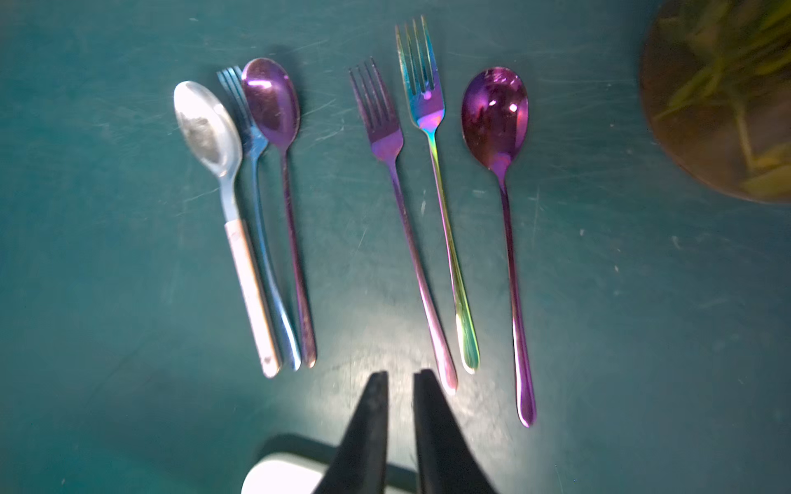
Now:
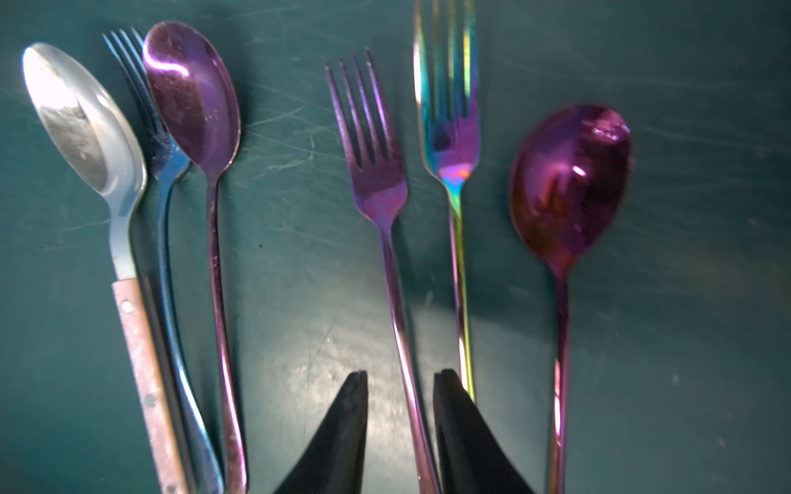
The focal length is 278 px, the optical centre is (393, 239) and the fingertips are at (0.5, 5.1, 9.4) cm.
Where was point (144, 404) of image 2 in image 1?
[247, 302]
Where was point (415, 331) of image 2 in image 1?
[418, 230]
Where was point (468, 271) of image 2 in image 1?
[445, 185]
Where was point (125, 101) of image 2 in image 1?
[229, 110]
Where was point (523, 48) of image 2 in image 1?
[461, 44]
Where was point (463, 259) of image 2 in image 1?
[441, 177]
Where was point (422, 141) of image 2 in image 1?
[409, 107]
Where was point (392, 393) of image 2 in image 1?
[407, 278]
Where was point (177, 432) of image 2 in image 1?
[268, 319]
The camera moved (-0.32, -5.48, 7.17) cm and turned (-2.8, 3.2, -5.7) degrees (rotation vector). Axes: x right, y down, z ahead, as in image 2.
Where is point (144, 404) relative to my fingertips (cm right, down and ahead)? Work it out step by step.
Same point in image 1: (247, 302)
Lens distortion: small
With the camera's turn undone = (247, 302) rotated by (2.8, -3.2, 5.7) degrees = (223, 274)
Disparity in y = 274 - 404 = -130 px
Pixels from centre = 274 - 239 = 35 px
Depth = (focal length × move down - pixels from centre × move ahead) / disparity = (278 × (-5.48) - 35 × 7.17) / (-130) = (-1523.44 - 250.95) / (-130) = -1774.39 / (-130) = 13.6 cm
Right of the camera ≈ -12.3 cm
Down from the camera ≈ 7.5 cm
From the fingertips = (right, down, depth) - fingertips = (-12.3, 7.5, 13.6) - (0.5, 5.1, 9.4) = (-12.8, 2.4, 4.2) cm
Would closing now pinch that exact spot? no
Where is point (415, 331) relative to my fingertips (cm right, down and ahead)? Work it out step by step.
Same point in image 1: (418, 230)
Lens distortion: small
With the camera's turn undone = (418, 230) rotated by (2.8, -3.2, 5.7) degrees = (404, 218)
Disparity in y = 218 - 331 = -113 px
Pixels from centre = 218 - 239 = -21 px
Depth = (focal length × move down - pixels from centre × move ahead) / disparity = (278 × (-5.48) - (-21) × 7.17) / (-113) = (-1523.44 - (-150.57)) / (-113) = -1372.87 / (-113) = 12.1 cm
Right of the camera ≈ 1.0 cm
Down from the camera ≈ 3.7 cm
From the fingertips = (right, down, depth) - fingertips = (1.0, 3.7, 12.1) - (0.5, 5.1, 9.4) = (0.5, -1.4, 2.7) cm
Would closing now pinch that exact spot? no
